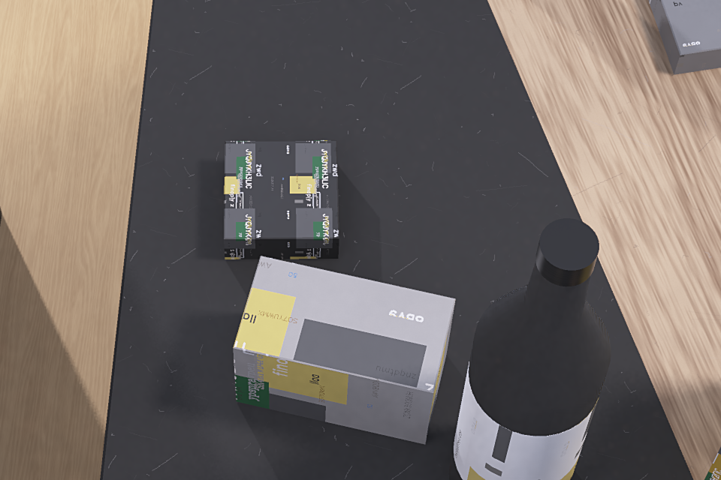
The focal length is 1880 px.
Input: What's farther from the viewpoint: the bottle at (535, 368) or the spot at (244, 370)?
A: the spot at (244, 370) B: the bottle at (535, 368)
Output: A: the spot at (244, 370)
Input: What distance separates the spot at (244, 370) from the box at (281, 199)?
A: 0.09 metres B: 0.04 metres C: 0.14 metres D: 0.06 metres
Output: C: 0.14 metres
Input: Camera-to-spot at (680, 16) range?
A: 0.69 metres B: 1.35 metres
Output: B: 1.35 metres
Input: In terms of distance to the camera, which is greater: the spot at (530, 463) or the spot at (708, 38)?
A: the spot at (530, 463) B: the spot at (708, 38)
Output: B: the spot at (708, 38)
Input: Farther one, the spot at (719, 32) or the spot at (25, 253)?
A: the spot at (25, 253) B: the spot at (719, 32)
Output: A: the spot at (25, 253)
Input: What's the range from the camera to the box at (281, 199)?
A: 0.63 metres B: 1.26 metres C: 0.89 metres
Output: B: 1.26 metres
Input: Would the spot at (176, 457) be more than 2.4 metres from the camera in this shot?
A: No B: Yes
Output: A: No
